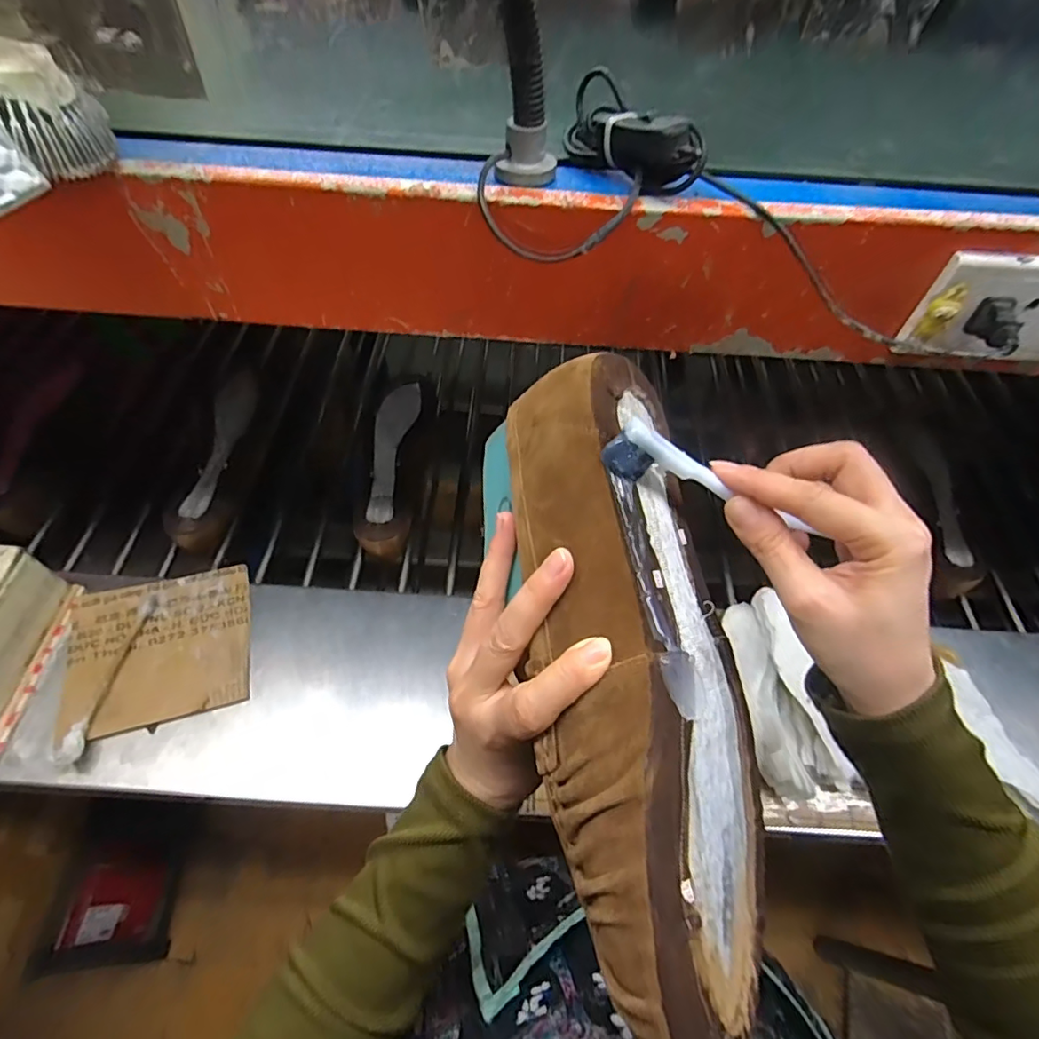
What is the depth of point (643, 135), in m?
0.304
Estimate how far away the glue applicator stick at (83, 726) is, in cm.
59.5
